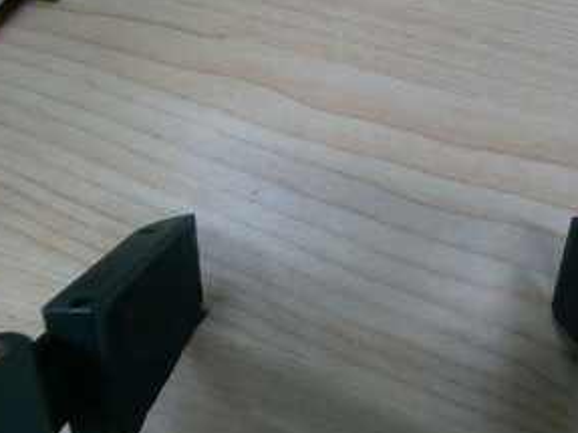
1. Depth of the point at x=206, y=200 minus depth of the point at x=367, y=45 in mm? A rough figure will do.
about -22 millimetres
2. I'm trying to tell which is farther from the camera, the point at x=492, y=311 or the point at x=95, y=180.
the point at x=95, y=180
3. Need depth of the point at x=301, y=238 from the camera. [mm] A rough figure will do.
about 108 millimetres
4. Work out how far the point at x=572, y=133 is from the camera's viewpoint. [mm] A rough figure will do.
about 115 millimetres
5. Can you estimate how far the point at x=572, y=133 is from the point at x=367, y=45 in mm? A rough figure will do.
about 67 millimetres
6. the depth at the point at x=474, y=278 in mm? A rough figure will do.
about 99 millimetres
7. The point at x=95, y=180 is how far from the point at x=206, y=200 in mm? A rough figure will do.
about 31 millimetres
